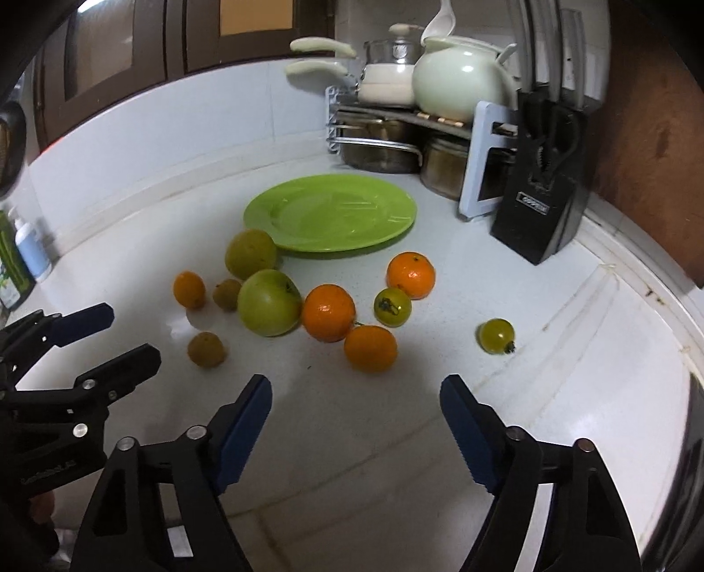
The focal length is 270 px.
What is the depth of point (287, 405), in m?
0.17
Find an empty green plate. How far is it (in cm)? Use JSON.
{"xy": [330, 214], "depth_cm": 34.4}
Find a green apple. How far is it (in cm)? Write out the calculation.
Location: (269, 303)
Edge pixels: (254, 273), (284, 334)
Size in pixels = √((284 - 254)² + (334 - 273)²) = 68 px
Physical size ≈ 5.0 cm
Depth = focal length · physical size / size in pixels = 270 · 5.0 / 68 = 19.9 cm
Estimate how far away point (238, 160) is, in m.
0.49
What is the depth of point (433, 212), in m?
0.36
